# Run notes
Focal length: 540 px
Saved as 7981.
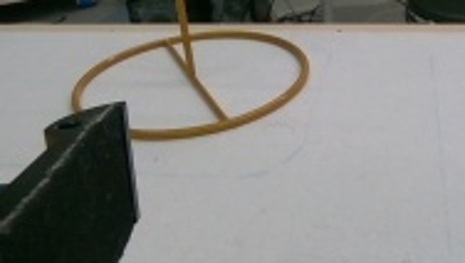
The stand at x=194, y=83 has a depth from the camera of 36cm.
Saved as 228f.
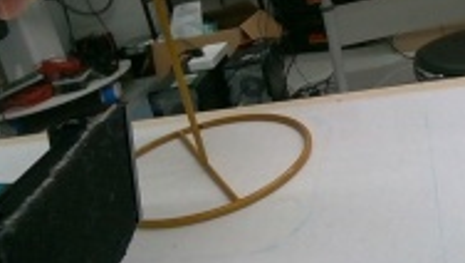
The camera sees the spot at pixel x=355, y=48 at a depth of 284cm.
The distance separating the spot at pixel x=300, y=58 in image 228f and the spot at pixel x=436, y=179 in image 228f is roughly 260cm.
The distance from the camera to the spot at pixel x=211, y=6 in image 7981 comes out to 179cm.
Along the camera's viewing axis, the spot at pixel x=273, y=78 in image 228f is 191cm out.
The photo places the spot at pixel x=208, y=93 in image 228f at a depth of 180cm.
